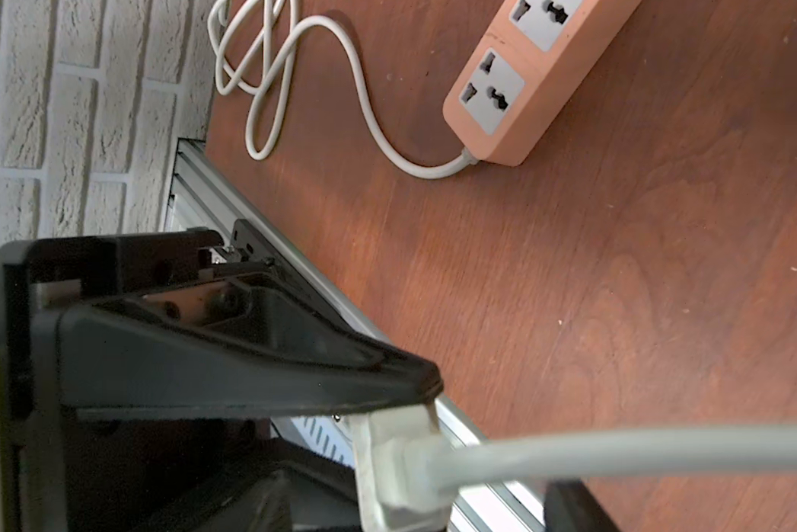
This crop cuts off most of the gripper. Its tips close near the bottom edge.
### aim check on the salmon power strip at pixel (575,8), tolerance 0.05m
True or false?
False.

### Along the gripper's forward direction, how far do the fingertips have left to the small white plug at pixel (398,483) in m?
0.005m.

### How far past the fingertips, in the pointing direction, is the salmon power strip at pixel (575,8) in m?
0.199m.

### If I wanted my jaws lined up with the small white plug at pixel (398,483), how far would I slide sideways in m?
0.006m left.

